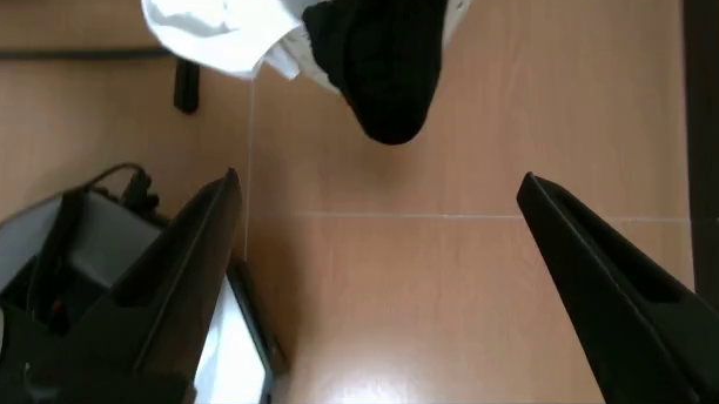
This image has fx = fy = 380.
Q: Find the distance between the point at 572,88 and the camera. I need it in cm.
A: The camera is 71.5 centimeters from the point at 572,88.
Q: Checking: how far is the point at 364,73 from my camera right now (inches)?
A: Close to 16.4 inches.
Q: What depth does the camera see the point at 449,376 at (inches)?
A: Estimated at 27.6 inches.
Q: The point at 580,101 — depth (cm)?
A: I'd say 71.1 centimeters.
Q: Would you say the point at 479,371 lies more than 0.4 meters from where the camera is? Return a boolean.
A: true
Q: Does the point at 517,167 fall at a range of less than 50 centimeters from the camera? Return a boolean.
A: false
